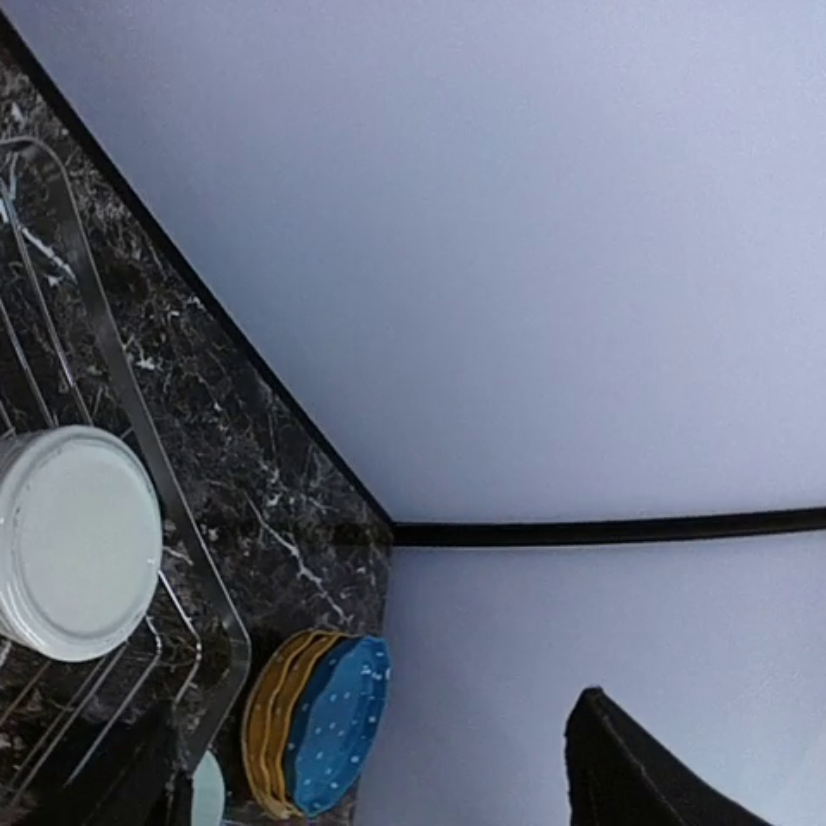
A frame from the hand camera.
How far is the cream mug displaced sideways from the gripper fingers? left 13.1 cm
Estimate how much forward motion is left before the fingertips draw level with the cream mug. approximately 10.5 cm
